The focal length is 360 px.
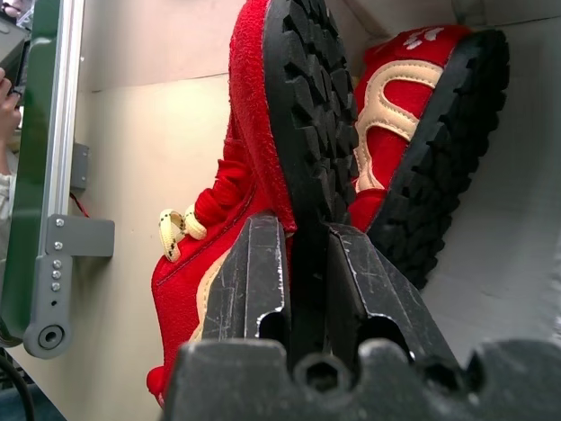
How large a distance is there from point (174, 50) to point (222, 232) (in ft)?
0.898

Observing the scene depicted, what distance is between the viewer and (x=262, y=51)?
0.088m

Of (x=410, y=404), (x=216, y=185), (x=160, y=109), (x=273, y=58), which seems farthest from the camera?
(x=160, y=109)

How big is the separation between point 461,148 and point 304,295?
108 mm

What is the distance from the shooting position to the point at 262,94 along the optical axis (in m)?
0.088

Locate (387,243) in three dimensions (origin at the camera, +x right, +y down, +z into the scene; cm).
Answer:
(4.2, 1.3, 14.2)

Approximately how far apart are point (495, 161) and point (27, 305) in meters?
0.371

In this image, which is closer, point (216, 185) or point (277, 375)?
point (277, 375)

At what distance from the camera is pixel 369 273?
7.2 cm

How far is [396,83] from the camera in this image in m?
0.157

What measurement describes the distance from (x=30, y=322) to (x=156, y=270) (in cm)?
24.3

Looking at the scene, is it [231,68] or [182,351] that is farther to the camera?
[231,68]

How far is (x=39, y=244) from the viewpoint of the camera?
314 mm

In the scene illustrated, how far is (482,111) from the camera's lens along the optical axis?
0.513 ft

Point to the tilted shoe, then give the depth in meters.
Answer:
(288, 113), 0.090 meters

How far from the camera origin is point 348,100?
0.402 feet

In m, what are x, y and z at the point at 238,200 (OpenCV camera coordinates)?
(-0.015, -0.004, 0.128)

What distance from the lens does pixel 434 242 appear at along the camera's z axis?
0.541ft
